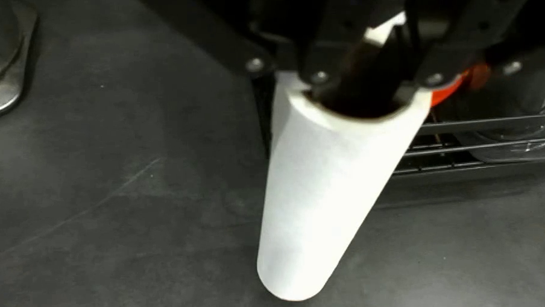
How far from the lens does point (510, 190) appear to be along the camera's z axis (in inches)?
17.19

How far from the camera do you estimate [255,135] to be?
17.55 inches

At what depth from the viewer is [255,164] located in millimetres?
427

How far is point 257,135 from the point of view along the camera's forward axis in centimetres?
44.6

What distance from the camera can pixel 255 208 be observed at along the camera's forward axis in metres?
0.399

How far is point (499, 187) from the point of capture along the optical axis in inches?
17.23

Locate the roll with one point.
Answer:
(327, 193)
